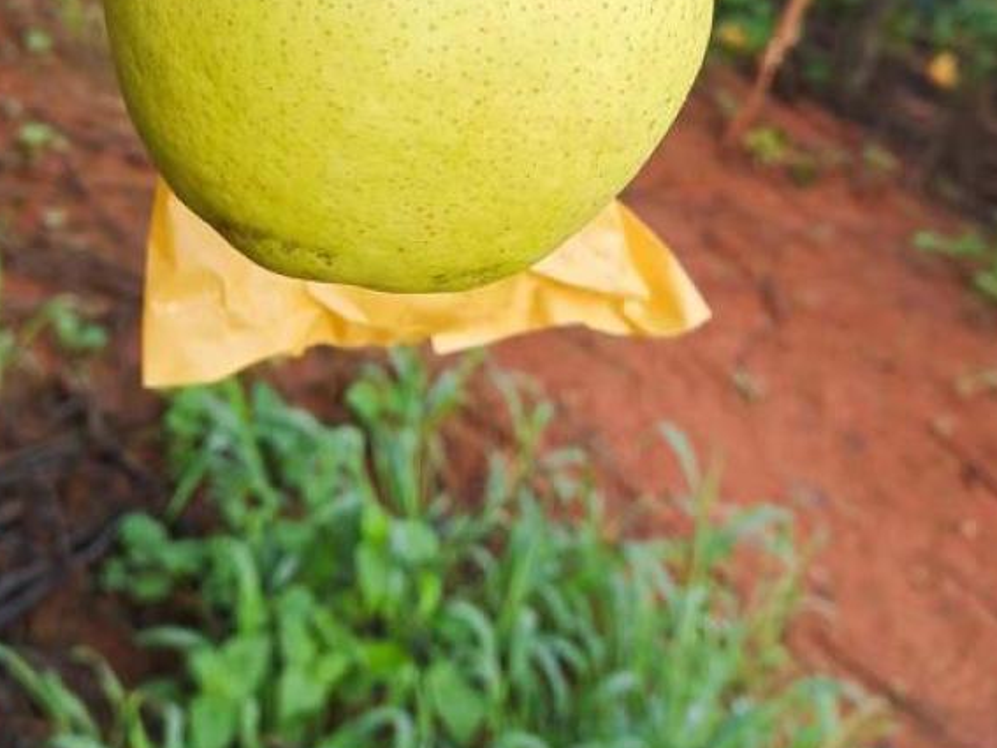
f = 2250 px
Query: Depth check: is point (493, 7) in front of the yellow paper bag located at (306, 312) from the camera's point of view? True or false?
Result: true
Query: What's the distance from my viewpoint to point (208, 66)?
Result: roughly 13 inches
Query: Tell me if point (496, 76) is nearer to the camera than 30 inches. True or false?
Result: true
